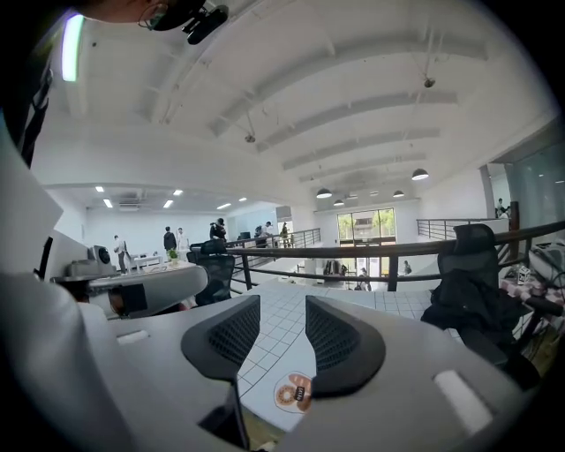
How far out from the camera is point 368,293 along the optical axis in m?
0.669

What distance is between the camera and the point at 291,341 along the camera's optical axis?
0.426 m

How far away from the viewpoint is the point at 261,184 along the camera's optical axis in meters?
4.085

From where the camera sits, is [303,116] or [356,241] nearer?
[303,116]

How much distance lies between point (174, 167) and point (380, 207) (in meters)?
7.186

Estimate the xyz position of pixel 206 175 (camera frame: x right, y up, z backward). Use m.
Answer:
(-1.694, 1.186, -2.612)

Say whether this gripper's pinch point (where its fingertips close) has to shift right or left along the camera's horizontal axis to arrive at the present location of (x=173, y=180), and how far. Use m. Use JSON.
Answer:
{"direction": "left", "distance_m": 2.067}

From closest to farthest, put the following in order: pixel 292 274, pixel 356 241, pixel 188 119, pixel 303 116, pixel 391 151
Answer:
pixel 292 274, pixel 188 119, pixel 303 116, pixel 391 151, pixel 356 241

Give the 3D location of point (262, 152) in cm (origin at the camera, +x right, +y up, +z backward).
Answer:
(-61.6, 239.5, -382.3)

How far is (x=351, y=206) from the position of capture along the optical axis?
583.2 centimetres

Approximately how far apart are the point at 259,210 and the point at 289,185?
1664 millimetres

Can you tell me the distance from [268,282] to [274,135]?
150.17 inches

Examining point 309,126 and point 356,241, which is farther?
point 356,241

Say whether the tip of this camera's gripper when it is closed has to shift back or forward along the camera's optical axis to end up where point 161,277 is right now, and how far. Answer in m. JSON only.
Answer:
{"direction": "back", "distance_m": 0.026}

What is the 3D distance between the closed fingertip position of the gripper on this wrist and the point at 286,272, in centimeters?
114.9

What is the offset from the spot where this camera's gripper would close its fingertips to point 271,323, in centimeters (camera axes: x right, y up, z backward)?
(-4.4, -39.7, -44.3)

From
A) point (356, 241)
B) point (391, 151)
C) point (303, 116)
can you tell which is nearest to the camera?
point (303, 116)

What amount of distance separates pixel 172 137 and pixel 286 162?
3883 millimetres

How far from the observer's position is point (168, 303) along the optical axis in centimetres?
7.9

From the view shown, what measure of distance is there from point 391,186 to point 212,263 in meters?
7.038

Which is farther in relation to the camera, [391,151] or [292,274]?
[391,151]

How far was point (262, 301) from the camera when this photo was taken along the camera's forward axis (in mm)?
767

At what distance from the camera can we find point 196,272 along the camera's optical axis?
0.340 ft

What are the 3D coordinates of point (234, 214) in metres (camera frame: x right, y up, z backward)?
(-2.241, 0.630, -6.007)

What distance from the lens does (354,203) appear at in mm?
5765

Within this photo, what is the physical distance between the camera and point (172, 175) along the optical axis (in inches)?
79.78

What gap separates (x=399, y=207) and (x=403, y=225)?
78.5 cm
